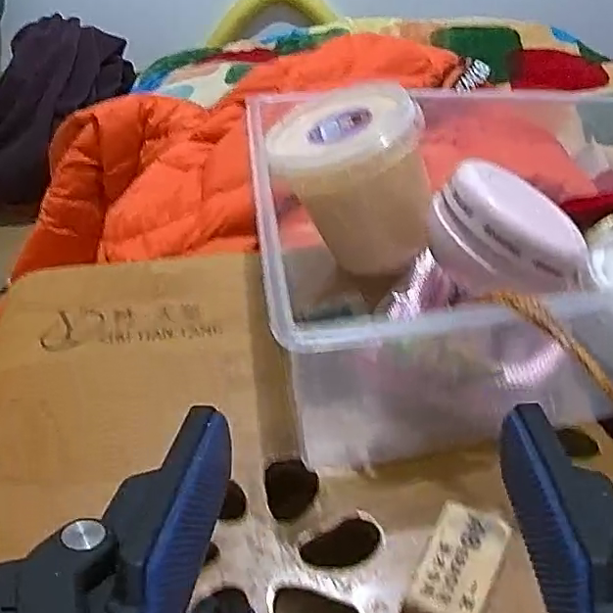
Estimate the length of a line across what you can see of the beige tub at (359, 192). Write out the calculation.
Physical size ≈ 8.4 cm
Edge pixels: (338, 90), (363, 279)
Size in pixels = √((363 - 338)² + (279 - 90)²) = 191 px
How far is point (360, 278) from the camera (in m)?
0.275
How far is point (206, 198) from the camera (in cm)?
35.1
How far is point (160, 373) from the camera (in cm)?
23.3
